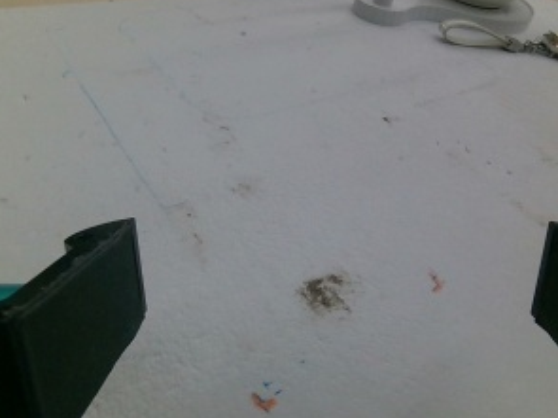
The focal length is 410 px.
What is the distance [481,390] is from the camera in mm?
156

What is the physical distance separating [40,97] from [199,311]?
0.181 metres

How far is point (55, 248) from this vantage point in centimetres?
17.9

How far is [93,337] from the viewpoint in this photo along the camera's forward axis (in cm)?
7.3

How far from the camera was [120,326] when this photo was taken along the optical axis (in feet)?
0.274

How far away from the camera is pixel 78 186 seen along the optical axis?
0.207m

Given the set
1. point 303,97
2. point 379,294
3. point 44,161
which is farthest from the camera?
point 303,97

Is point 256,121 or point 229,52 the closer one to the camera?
point 256,121

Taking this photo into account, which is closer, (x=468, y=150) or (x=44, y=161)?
(x=44, y=161)

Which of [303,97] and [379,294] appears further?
[303,97]

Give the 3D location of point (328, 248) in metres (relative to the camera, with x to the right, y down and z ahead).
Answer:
(0.024, 0.019, 0.197)

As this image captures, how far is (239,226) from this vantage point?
0.659ft

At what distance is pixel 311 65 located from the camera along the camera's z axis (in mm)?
331

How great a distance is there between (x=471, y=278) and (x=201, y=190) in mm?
143

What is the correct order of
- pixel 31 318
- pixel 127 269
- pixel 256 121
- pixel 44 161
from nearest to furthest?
pixel 31 318, pixel 127 269, pixel 44 161, pixel 256 121

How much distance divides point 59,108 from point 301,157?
0.148 metres

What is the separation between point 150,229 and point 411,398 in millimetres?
132

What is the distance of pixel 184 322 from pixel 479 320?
5.04 inches

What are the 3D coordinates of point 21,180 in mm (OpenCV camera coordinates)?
(-126, -14, 205)

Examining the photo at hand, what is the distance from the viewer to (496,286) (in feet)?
0.636

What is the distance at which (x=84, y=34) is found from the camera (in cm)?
31.8

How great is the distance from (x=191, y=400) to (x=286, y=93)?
21.7 cm

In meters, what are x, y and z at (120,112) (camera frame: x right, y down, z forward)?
(-0.097, -0.059, 0.254)
